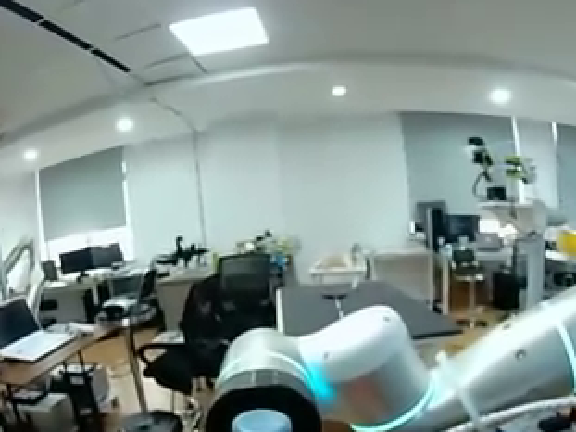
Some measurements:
Question: Would you say point (x=82, y=119) or point (x=432, y=204) is farther from the camera? Answer in a sentence.
Answer: I'd go with point (x=432, y=204).

Question: Pick the nearer of point (x=80, y=167) and point (x=273, y=304). Answer in a sentence.
Answer: Point (x=273, y=304) is the nearer one.

Question: Could you estimate how much farther point (x=86, y=138) is from the camera than point (x=119, y=401)? Roughly is fine. Tell me briefly.
Answer: 1.9 metres more distance.

Question: What's the depth of point (x=69, y=314) in this frame? Roughly is fine. Tell me briefly.
Answer: Approximately 4.5 metres.

Question: Find the real distance, not the image one, between point (x=119, y=401) and point (x=273, y=304). Roughly is fine. Answer in a sentence.
Answer: My estimate is 1.4 metres.

Question: How far off is point (x=432, y=204) from point (x=82, y=119)? Roughly is fine. Tell me briefly.
Answer: Roughly 4.2 metres.

